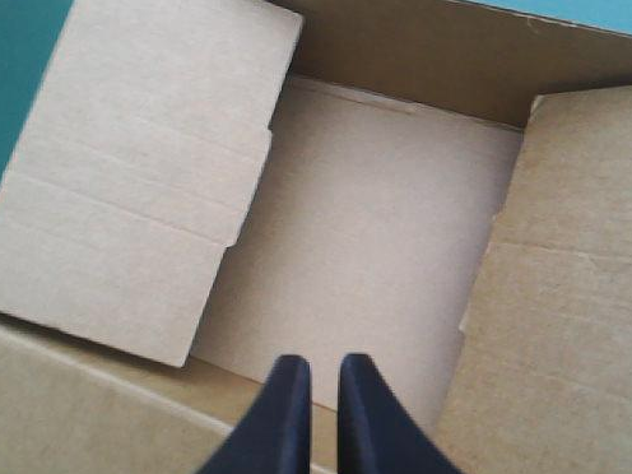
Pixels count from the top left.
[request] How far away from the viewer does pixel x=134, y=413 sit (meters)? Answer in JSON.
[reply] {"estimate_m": 0.26}
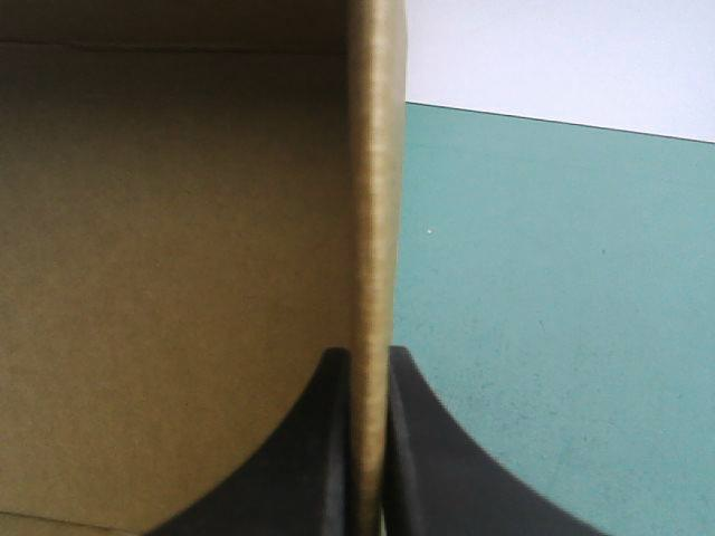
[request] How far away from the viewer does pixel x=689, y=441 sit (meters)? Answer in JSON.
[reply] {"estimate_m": 0.39}
